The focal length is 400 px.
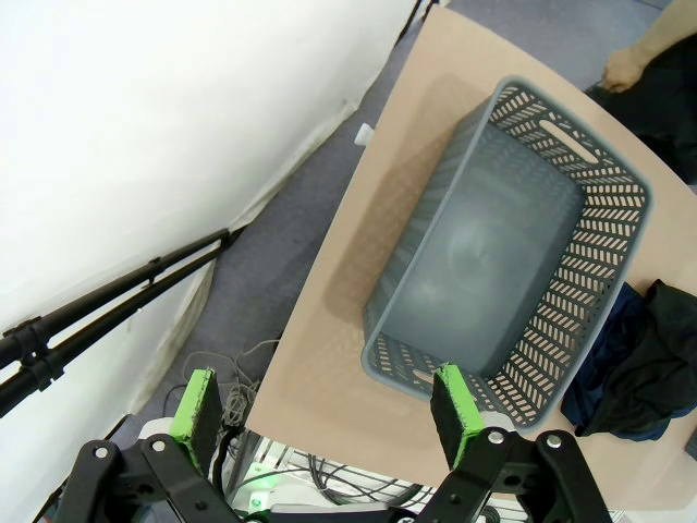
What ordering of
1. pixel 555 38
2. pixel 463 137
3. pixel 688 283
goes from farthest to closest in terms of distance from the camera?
pixel 555 38 → pixel 688 283 → pixel 463 137

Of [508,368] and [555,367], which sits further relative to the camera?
[508,368]

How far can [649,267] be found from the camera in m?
0.479

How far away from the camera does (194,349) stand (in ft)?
4.231

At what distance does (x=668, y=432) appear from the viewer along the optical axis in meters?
0.538

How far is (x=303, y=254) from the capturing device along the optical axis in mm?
1256

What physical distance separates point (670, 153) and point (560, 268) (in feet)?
1.530

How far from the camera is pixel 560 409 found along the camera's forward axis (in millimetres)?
512

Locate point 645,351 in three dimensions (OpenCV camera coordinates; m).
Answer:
(0.442, 0.130, 0.459)

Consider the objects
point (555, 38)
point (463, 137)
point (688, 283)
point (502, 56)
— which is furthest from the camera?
point (555, 38)

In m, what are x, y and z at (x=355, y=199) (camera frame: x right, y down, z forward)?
(0.008, -0.072, 0.442)

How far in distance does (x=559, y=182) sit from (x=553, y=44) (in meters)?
1.265

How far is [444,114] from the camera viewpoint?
43.1cm

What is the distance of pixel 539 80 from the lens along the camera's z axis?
0.428 meters

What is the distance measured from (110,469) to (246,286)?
1216mm

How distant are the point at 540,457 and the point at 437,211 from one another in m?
0.258

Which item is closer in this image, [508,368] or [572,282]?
[572,282]

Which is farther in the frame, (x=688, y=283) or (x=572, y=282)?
(x=688, y=283)

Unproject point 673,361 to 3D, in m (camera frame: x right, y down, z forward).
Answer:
(0.511, 0.153, 0.453)

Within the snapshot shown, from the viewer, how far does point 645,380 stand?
0.465 meters

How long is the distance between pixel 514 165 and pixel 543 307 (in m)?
0.182

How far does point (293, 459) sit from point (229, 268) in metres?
0.748

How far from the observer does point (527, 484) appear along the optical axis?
89 mm
